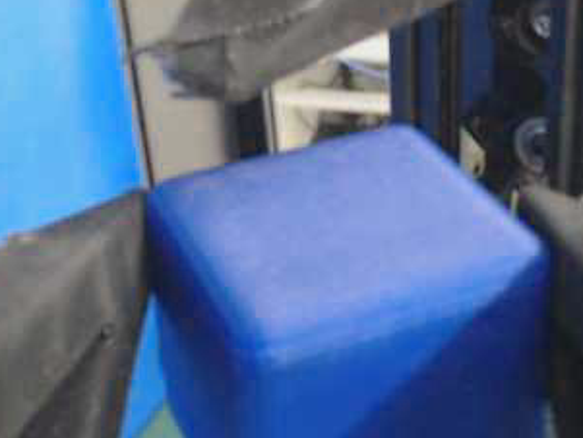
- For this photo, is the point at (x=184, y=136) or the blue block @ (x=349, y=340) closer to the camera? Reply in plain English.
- Of the blue block @ (x=349, y=340) and the point at (x=184, y=136), the one nearer the lens is the blue block @ (x=349, y=340).
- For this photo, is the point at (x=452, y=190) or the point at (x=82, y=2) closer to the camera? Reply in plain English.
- Of the point at (x=82, y=2) and the point at (x=452, y=190), the one nearer the lens is the point at (x=452, y=190).
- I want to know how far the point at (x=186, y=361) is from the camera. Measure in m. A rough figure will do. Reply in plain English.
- Measured from the camera, the point at (x=186, y=361) is 0.15 m away.
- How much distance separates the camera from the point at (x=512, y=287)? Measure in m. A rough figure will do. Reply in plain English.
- Seen from the camera, the point at (x=512, y=287) lies at a depth of 0.13 m.
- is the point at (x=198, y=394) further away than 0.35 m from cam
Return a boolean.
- false
